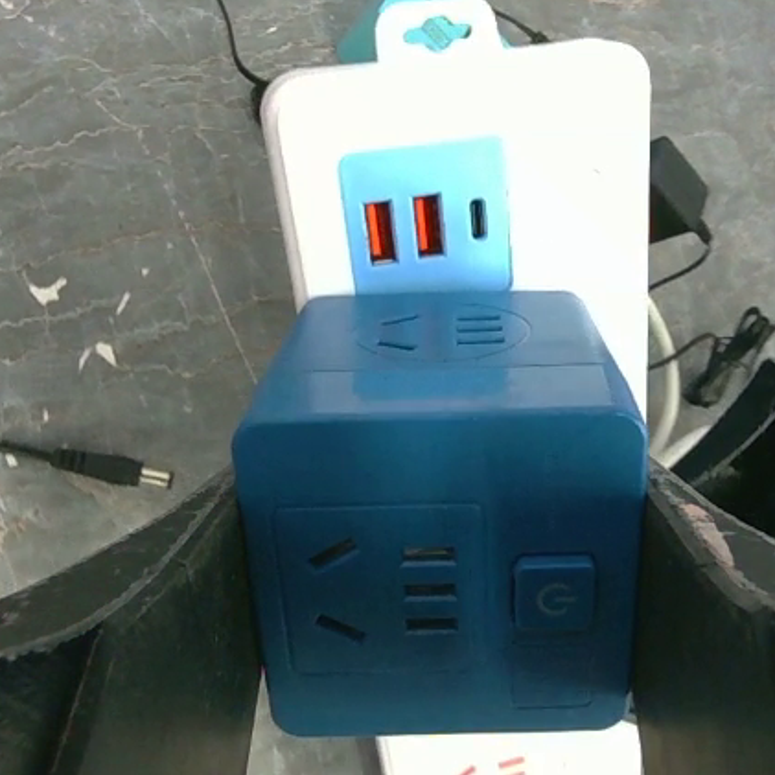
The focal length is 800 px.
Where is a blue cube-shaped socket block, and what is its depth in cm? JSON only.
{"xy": [440, 459], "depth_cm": 11.2}
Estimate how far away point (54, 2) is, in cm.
25.5
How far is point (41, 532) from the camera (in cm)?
23.3
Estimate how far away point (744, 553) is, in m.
0.097
